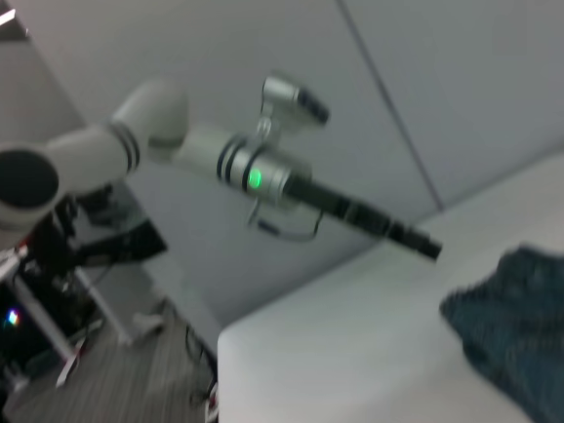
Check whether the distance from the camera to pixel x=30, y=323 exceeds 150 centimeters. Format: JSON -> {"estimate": true}
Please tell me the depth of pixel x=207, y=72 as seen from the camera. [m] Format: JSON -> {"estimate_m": 0.792}
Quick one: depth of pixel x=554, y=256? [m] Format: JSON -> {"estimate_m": 0.603}
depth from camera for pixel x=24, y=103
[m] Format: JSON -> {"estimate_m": 2.251}
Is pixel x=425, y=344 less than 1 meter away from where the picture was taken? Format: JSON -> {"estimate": true}
